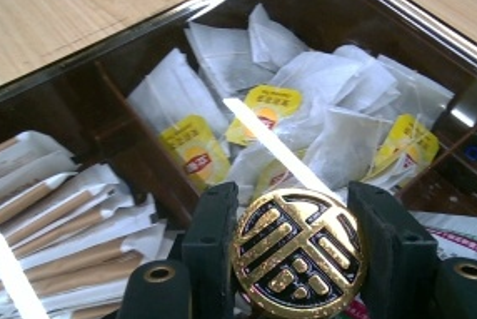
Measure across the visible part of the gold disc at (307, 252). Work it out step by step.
Physical size ≈ 2.9 cm
Edges: (236, 273), (359, 238)
Size in pixels = √((359 - 236)² + (273 - 238)²) = 128 px
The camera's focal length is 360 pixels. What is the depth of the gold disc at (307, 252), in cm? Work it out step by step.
Depth = focal length · physical size / size in pixels = 360 · 2.9 / 128 = 8.2 cm
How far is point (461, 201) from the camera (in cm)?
18.3
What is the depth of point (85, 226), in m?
0.14
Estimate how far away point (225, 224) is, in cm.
7.8
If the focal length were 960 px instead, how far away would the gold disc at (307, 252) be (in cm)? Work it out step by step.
Depth = focal length · physical size / size in pixels = 960 · 2.9 / 128 = 21.8 cm
